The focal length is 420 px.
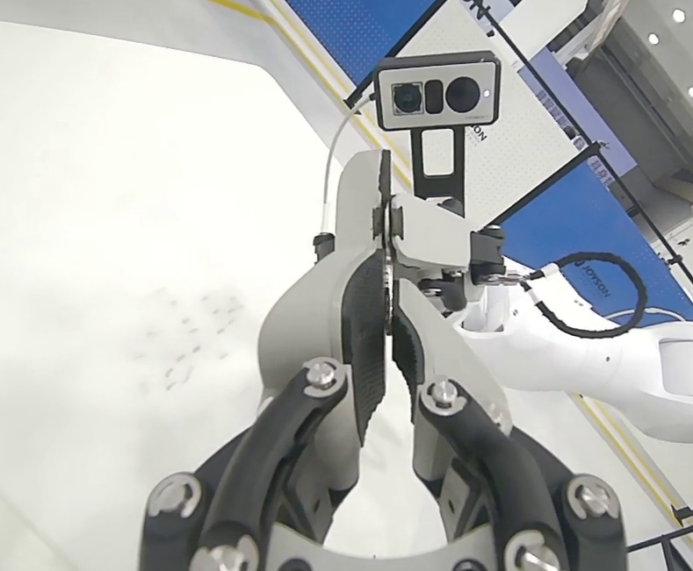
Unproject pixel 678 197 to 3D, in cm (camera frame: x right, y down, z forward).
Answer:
(453.7, -121.1, 523.6)

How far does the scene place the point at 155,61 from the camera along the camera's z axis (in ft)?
1.650

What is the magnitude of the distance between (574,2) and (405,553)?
17.413 ft

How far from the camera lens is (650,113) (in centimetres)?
528.8

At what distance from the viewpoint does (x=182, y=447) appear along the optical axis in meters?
0.283

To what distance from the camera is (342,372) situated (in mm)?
85

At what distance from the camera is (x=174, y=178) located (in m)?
0.419

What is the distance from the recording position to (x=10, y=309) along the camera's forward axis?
0.256 m

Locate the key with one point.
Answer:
[388, 278]

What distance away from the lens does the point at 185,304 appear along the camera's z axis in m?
0.345

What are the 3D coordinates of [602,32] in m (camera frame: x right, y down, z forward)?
(3.392, -3.375, 5.161)

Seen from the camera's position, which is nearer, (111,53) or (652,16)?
(111,53)

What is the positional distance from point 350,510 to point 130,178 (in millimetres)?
344

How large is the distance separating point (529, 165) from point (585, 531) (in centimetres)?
328.0

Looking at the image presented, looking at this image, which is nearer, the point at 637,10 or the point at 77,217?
the point at 77,217

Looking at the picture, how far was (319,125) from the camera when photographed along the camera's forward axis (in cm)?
275.5

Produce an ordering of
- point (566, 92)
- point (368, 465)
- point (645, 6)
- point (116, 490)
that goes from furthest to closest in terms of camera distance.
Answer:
point (645, 6) → point (566, 92) → point (368, 465) → point (116, 490)

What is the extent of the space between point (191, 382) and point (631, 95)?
22.807 feet
